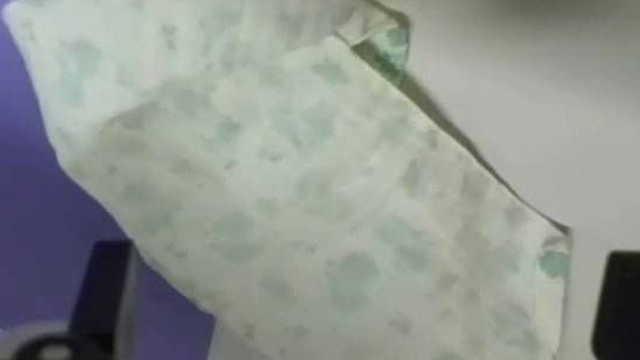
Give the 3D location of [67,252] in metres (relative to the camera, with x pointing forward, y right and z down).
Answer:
(0.362, -0.109, 0.031)

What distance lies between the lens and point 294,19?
28.1 centimetres

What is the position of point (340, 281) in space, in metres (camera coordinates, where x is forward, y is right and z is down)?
(0.354, 0.007, 0.041)

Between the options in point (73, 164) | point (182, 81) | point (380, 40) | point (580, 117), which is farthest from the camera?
point (580, 117)

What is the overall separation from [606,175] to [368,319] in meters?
0.115

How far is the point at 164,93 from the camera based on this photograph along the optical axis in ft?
0.968

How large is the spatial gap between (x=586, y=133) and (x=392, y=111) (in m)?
0.087

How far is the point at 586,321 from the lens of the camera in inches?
15.75

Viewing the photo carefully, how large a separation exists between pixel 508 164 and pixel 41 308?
0.686 feet

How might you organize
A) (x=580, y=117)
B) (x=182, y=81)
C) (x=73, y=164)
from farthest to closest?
(x=580, y=117), (x=73, y=164), (x=182, y=81)

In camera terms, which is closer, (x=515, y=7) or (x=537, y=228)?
(x=515, y=7)

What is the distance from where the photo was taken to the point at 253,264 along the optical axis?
349 millimetres

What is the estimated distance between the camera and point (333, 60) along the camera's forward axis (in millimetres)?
327

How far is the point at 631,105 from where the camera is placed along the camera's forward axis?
367 millimetres

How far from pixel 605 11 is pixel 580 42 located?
1.5 centimetres

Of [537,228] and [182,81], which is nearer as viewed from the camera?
[182,81]

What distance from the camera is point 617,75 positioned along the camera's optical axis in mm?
362

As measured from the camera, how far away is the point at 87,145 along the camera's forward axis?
31.0 cm

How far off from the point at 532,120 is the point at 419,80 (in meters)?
0.050

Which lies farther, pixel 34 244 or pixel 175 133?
pixel 34 244

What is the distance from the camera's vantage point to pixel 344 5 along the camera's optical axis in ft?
0.921

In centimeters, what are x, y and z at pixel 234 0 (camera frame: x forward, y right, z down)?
(28.1, -2.8, -5.9)

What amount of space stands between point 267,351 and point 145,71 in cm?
13.8
